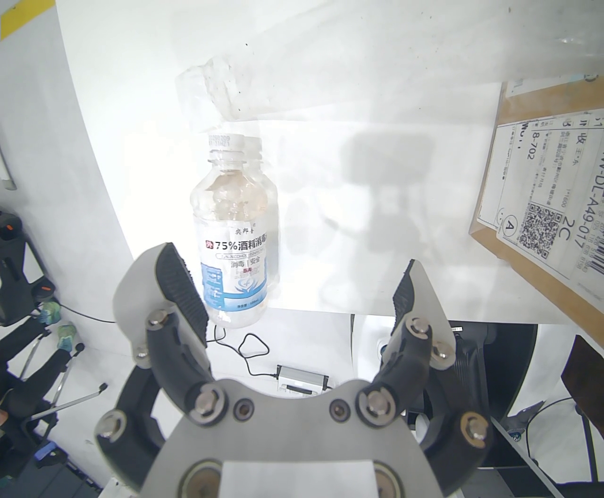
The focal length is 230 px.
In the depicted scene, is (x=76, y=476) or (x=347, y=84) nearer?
(x=347, y=84)

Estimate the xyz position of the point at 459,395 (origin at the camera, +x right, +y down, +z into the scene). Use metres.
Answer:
(0.055, 0.048, 0.071)

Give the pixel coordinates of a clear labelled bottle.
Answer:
(234, 236)

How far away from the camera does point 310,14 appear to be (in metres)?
0.157

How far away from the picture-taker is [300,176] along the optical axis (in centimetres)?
21.1

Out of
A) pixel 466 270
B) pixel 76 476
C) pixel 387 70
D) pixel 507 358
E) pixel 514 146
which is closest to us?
pixel 514 146

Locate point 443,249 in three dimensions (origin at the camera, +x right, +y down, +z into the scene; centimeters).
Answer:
(14.4, -0.1, 21.3)

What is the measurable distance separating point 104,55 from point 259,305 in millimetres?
288

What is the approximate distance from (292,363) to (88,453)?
3868mm

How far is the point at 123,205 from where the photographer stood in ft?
0.865

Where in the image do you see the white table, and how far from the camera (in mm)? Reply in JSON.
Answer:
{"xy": [377, 264], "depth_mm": 234}

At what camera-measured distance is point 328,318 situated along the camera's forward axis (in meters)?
1.038

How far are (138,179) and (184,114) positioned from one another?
0.094 m

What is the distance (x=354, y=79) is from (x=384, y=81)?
0.023 metres

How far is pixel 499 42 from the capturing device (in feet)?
0.460

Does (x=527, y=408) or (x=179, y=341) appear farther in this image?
(x=527, y=408)

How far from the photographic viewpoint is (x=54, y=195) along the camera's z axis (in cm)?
106.4

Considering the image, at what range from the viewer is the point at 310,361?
1.173m

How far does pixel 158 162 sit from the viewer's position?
0.232 metres

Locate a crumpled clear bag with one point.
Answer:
(222, 89)
